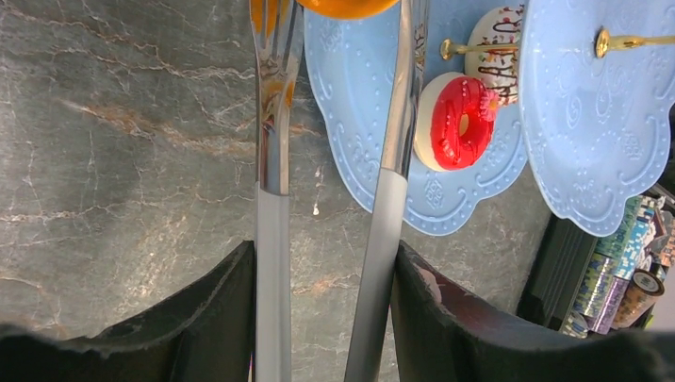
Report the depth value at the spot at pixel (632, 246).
18.2 inches
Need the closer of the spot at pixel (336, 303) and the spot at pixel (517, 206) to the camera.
the spot at pixel (336, 303)
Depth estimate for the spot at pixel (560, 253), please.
17.6 inches
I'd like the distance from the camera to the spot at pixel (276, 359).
4.6 inches
